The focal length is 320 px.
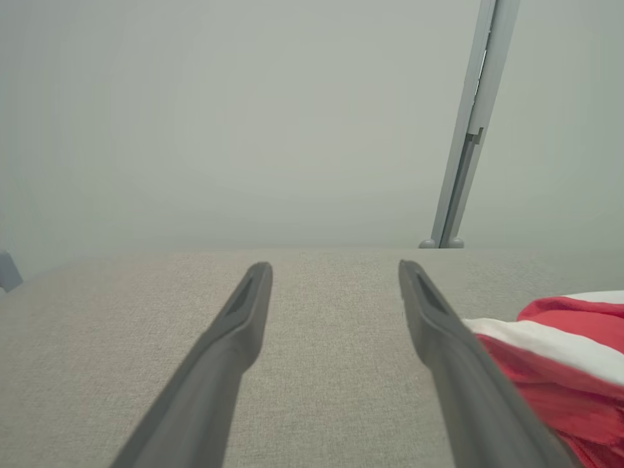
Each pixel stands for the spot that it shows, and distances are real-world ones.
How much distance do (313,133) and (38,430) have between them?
0.564m

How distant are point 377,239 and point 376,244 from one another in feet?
0.047

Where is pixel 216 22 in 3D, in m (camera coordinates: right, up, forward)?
(-0.156, 0.348, 0.545)

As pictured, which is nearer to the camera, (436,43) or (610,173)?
(436,43)

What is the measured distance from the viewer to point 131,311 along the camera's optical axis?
325 millimetres

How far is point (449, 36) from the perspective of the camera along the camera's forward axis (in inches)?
22.31

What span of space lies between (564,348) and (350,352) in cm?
15.3

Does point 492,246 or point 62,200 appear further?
point 492,246

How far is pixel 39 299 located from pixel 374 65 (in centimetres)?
60.3

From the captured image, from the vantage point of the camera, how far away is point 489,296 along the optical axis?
0.333 m

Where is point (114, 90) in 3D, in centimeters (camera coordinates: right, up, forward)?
(-33.9, 24.8, 57.9)

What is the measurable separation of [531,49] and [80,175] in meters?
0.896

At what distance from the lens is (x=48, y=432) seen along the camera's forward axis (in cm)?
21.0

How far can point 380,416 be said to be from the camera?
0.211 metres

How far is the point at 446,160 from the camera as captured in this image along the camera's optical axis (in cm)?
67.1

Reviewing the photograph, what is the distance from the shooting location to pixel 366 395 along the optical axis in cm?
22.6

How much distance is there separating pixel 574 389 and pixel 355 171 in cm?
54.9

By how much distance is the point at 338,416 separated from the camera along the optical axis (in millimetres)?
213

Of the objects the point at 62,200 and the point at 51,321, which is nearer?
the point at 51,321

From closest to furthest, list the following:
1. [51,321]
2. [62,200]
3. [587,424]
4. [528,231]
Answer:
[587,424] → [51,321] → [62,200] → [528,231]

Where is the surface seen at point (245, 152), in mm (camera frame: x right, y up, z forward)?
(-128, 158, 642)

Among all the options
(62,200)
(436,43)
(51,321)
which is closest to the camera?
(51,321)

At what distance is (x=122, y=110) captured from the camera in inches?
23.41
